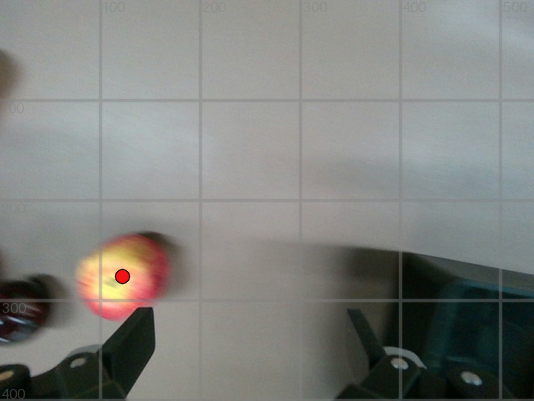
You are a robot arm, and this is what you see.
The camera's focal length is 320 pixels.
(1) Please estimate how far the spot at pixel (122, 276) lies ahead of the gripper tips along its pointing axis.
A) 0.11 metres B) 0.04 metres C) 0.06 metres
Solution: A
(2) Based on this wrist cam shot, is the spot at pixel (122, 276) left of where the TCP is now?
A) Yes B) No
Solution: A
